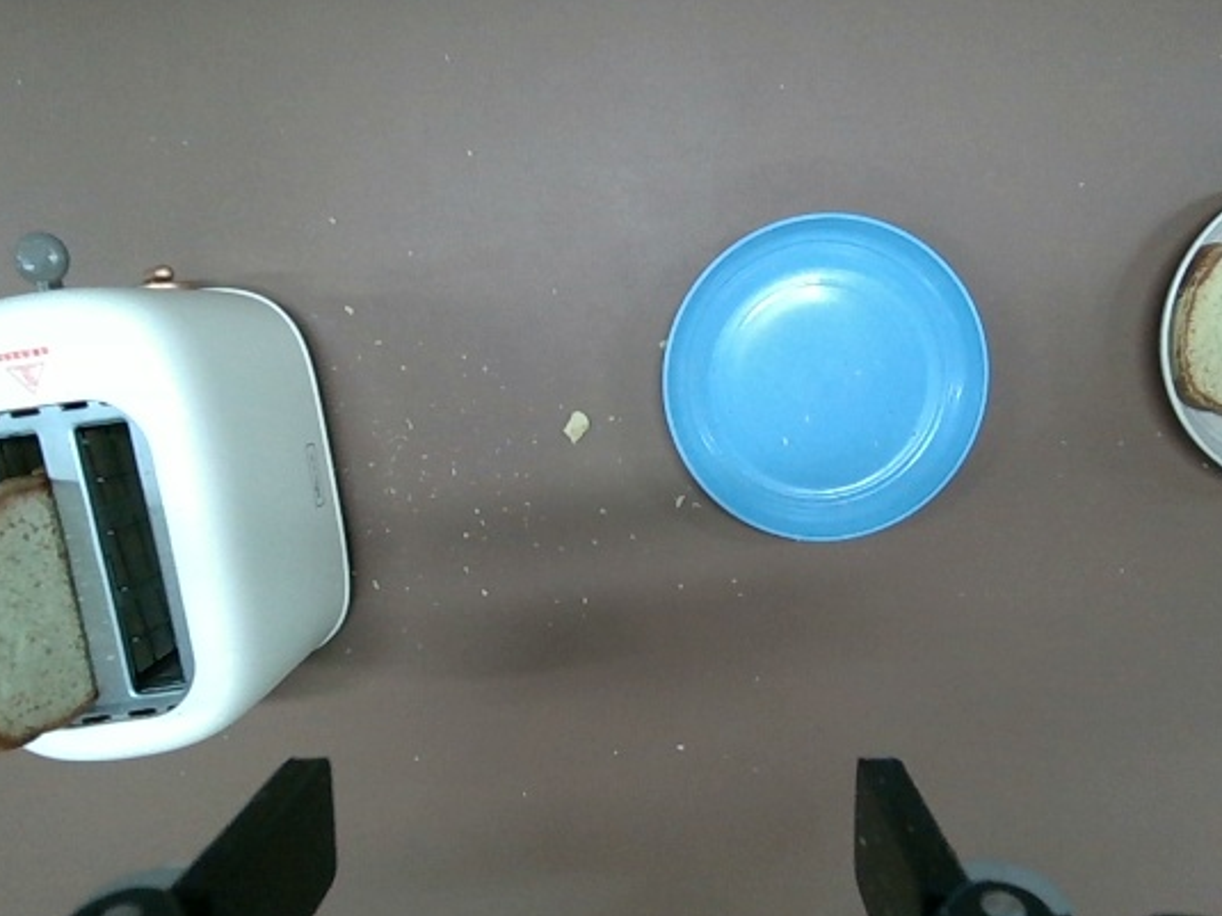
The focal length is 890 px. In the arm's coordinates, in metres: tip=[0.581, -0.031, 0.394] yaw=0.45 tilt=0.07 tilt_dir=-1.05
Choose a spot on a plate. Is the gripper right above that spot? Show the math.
Plate: at (825, 373)
Where the gripper would land: (635, 439)
Offset right in the picture ~ 0.118 m
Offset up in the picture ~ 0.041 m
Picture right, in the arm's axes = (cos(yaw), sin(yaw)) = (cos(0.45), sin(0.45)) = (0.900, 0.435)
Picture up, in the arm's axes = (-sin(yaw), cos(yaw)) = (-0.435, 0.900)
Move = offset right * picture right + offset up * picture up = 0.118 * (0.900, 0.435) + 0.041 * (-0.435, 0.900) = (0.088, 0.088) m
Goal = tip + move = (0.581, -0.031) + (0.088, 0.088) = (0.669, 0.057) m
Length of the move = sqrt(0.088**2 + 0.088**2) = 0.124 m
Lined up (within 0.02 m)? 0.124 >= 0.02, so no
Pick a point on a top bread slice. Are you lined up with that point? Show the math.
Top bread slice: at (3, 670)
Where the gripper would land: (635, 439)
Offset right in the picture ~ -0.257 m
Offset up in the picture ~ -0.058 m
Picture right, in the arm's axes = (cos(yaw), sin(yaw)) = (cos(0.45), sin(0.45)) = (0.900, 0.435)
Picture up, in the arm's axes = (-sin(yaw), cos(yaw)) = (-0.435, 0.900)
Move = offset right * picture right + offset up * picture up = -0.257 * (0.900, 0.435) + (-0.058) * (-0.435, 0.900) = (-0.206, -0.164) m
Goal = tip + move = (0.581, -0.031) + (-0.206, -0.164) = (0.375, -0.195) m
Length of the move = sqrt((-0.206)**2 + (-0.164)**2) = 0.263 m
Lined up (within 0.02 m)? 0.263 >= 0.02, so no
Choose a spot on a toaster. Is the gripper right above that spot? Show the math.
Toaster: at (161, 398)
Where the gripper would land: (635, 439)
Offset right in the picture ~ -0.209 m
Offset up in the picture ~ 0.048 m
Picture right, in the arm's axes = (cos(yaw), sin(yaw)) = (cos(0.45), sin(0.45)) = (0.900, 0.435)
Picture up, in the arm's axes = (-sin(yaw), cos(yaw)) = (-0.435, 0.900)
Move = offset right * picture right + offset up * picture up = -0.209 * (0.900, 0.435) + 0.048 * (-0.435, 0.900) = (-0.209, -0.048) m
Goal = tip + move = (0.581, -0.031) + (-0.209, -0.048) = (0.372, -0.079) m
Length of the move = sqrt((-0.209)**2 + (-0.048)**2) = 0.214 m
Lined up (within 0.02 m)? 0.214 >= 0.02, so no
